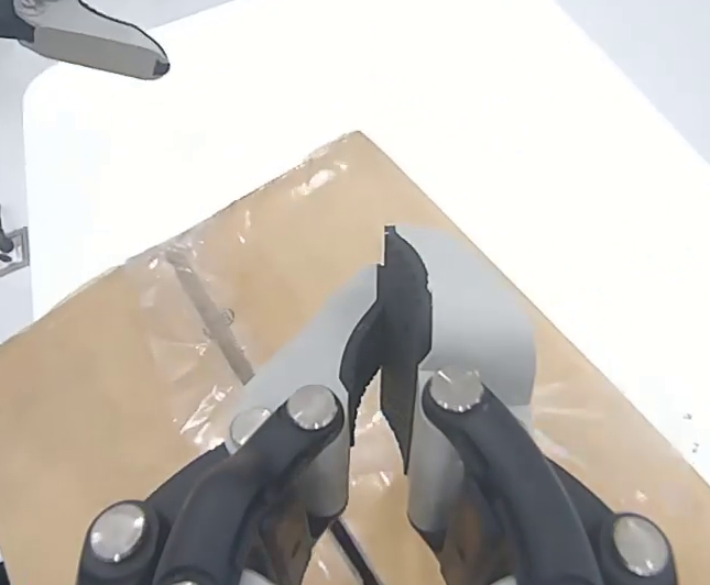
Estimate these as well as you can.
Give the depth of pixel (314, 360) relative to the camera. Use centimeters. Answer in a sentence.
The camera is 10.0 centimetres from pixel (314, 360).
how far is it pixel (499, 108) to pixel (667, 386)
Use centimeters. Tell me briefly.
Straight line: 29.1 centimetres.
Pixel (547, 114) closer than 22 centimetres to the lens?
Nope
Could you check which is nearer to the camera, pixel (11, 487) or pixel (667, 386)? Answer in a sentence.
It looks like pixel (11, 487) is nearer.
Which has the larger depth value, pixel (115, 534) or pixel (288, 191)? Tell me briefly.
Pixel (288, 191), by depth.
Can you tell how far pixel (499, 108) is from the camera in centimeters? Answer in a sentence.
That's 49.3 centimetres.
